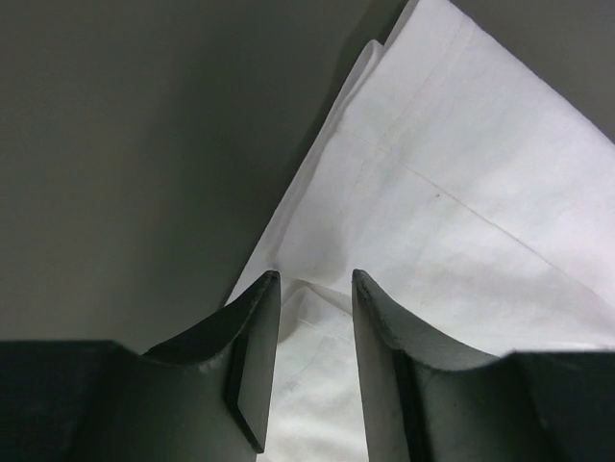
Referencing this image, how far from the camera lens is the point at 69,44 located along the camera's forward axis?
0.415 ft

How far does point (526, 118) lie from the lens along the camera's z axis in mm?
163

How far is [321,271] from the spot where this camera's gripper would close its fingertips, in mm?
14

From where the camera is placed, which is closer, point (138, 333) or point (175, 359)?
point (175, 359)

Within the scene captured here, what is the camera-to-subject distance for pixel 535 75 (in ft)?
0.534

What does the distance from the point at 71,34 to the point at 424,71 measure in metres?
0.128

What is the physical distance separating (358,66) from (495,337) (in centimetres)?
15.1

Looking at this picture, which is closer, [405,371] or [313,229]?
[405,371]

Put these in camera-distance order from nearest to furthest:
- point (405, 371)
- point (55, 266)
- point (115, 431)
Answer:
point (115, 431)
point (405, 371)
point (55, 266)

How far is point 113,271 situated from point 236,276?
4.8cm

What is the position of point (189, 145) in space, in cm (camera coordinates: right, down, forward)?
(-4.7, -3.3, 14.3)

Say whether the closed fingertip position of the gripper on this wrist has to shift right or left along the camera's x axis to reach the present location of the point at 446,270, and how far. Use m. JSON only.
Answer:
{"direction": "right", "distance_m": 0.062}

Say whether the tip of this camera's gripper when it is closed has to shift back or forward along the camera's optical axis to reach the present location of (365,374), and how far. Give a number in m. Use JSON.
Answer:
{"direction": "back", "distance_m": 0.039}

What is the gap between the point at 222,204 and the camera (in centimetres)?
15.1

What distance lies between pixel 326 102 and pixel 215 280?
0.086 meters

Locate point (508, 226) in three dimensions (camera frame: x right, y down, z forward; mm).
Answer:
(92, -2, 176)

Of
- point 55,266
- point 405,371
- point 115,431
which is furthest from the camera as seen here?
point 55,266

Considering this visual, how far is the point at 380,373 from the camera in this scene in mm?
84

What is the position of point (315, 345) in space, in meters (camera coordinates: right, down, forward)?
(0.001, 0.052, 0.173)

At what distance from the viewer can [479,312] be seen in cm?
18.7

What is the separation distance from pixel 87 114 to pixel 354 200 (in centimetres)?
10.5

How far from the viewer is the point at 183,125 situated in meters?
0.140

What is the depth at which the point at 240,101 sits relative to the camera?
0.143 meters

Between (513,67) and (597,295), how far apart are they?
0.430 ft

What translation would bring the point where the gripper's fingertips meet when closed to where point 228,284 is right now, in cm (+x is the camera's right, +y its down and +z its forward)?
(-3.7, 0.3, 1.1)

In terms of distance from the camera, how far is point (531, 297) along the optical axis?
19.1cm

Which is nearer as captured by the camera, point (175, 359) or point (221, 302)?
point (175, 359)
